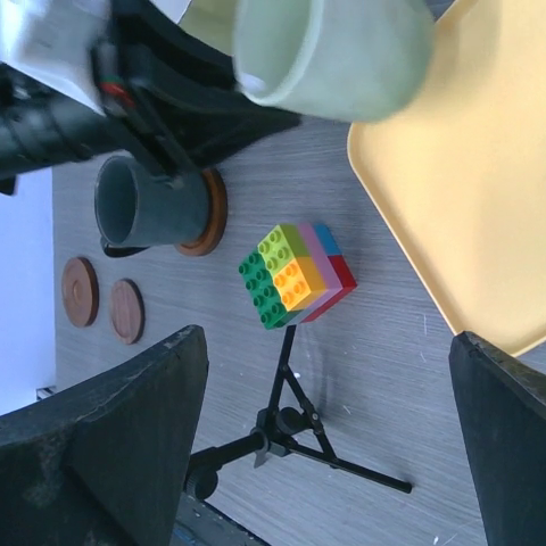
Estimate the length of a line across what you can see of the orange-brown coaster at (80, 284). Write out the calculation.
Actual size ≈ 10.8 cm
Edge pixels: (80, 257), (80, 327)
Size in the image = 327 - 257 = 70 px
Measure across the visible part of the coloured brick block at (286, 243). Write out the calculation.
Actual size ≈ 3.6 cm
Edge pixels: (263, 257), (300, 236)
Size in the image = sqrt((300 - 263)^2 + (257 - 236)^2) = 43 px
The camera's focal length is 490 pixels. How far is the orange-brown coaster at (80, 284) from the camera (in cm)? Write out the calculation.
Depth = focal length * actual size / size in the image = 490 * 10.8 / 70 = 75.6 cm
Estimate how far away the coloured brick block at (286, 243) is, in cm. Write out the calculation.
Depth = focal length * actual size / size in the image = 490 * 3.6 / 43 = 41.0 cm
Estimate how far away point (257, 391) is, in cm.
51.2
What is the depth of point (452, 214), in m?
0.357
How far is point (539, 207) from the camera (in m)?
0.317
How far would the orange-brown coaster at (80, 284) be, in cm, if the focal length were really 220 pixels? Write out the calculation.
Depth = focal length * actual size / size in the image = 220 * 10.8 / 70 = 33.9 cm
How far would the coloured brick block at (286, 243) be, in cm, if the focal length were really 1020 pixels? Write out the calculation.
Depth = focal length * actual size / size in the image = 1020 * 3.6 / 43 = 85.4 cm
